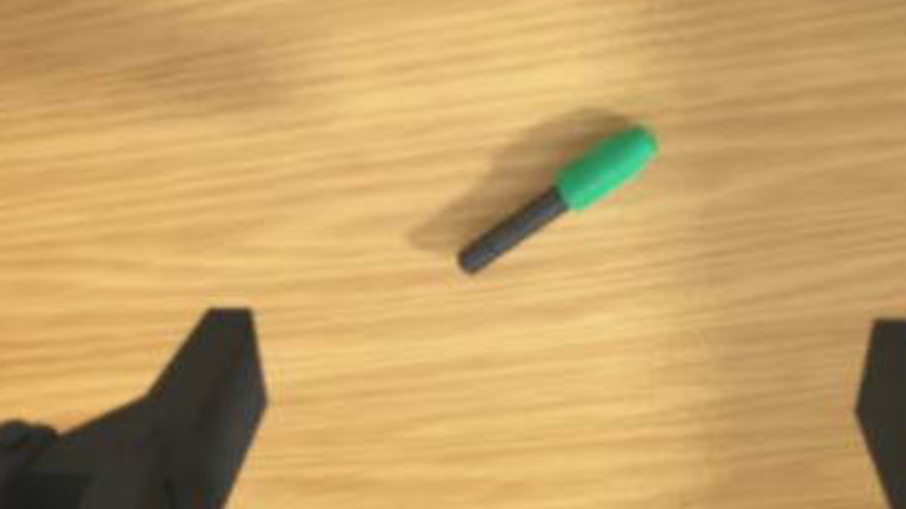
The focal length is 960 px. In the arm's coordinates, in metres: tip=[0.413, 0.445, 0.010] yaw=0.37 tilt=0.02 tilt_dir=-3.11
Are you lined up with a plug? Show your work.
Plug: pixel (567, 190)
Spot straight below the gripper: (572, 194)
Error right in the picture ≈ -0.001 m
Error up in the picture ≈ 0.000 m
Picture right, in the arm's axes = (cos(yaw), sin(yaw)) = (cos(0.37), sin(0.37)) = (0.932, 0.362)
Picture up, in the arm's axes = (-sin(yaw), cos(yaw)) = (-0.362, 0.932)
Move = error right × picture right + error up × picture up = -0.001 × (0.932, 0.362) + 0.000 × (-0.362, 0.932) = (-0.001, 0.000) m
Target = tip + move = (0.413, 0.445) + (-0.001, 0.000) = (0.412, 0.445) m
Distance to move = √((-0.001)² + 0.000²) = 0.001 m
Lined up (within 0.02 m)? 0.001 < 0.02, so yes
